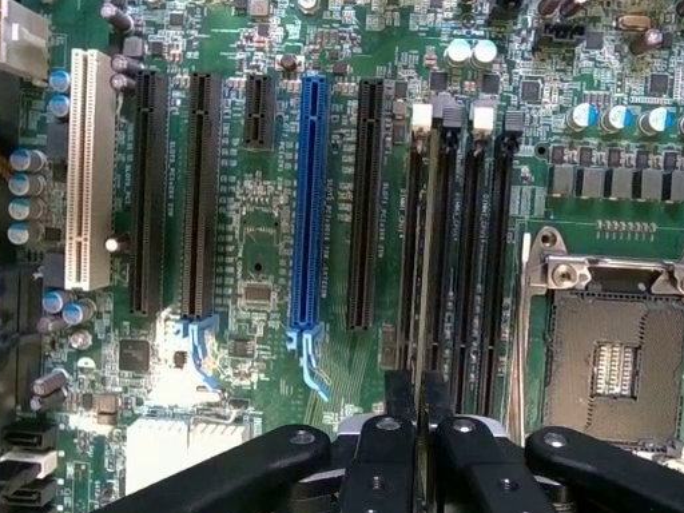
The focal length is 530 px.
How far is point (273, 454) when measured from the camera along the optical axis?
98 mm

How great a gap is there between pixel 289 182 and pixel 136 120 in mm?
58

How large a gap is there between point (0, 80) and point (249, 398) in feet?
0.491

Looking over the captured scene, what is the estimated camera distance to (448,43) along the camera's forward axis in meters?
0.187

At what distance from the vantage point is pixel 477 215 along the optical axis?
0.611ft

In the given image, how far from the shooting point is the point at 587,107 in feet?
0.575

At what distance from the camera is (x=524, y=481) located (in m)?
0.086

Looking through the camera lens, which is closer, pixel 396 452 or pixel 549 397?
pixel 396 452

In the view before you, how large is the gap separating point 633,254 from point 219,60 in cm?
16.9

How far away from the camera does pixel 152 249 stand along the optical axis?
0.196 metres

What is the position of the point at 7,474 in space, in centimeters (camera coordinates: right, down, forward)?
(-12.1, 7.9, 19.9)

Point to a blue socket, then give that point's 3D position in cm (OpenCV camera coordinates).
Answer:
[306,199], at (-1.2, -2.0, 18.9)

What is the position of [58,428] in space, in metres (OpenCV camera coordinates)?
(-0.111, 0.067, 0.213)

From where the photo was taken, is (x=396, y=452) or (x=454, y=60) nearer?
(x=396, y=452)

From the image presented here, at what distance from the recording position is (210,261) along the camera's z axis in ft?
0.649

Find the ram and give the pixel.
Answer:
(422, 313)

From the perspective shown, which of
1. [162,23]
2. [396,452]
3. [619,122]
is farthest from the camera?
[162,23]

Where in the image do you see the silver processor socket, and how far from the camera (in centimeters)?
(621, 360), 18.9 centimeters

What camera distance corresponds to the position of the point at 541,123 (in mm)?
186

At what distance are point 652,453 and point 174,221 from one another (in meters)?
0.199
